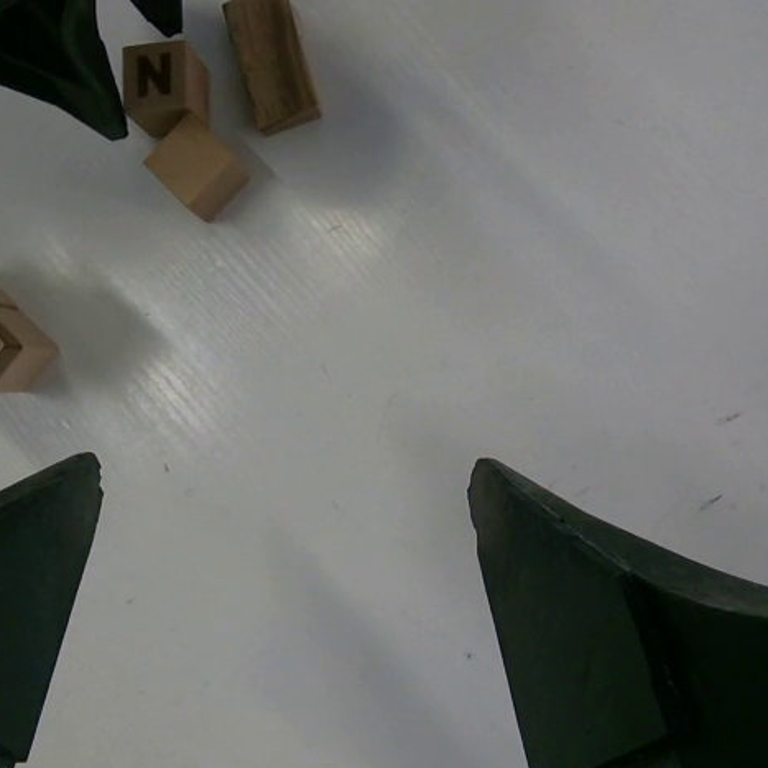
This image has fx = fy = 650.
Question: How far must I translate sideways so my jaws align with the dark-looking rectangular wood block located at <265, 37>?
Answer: Left by 1.5cm.

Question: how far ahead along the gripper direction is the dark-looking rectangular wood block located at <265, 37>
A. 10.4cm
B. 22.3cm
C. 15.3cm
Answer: B.

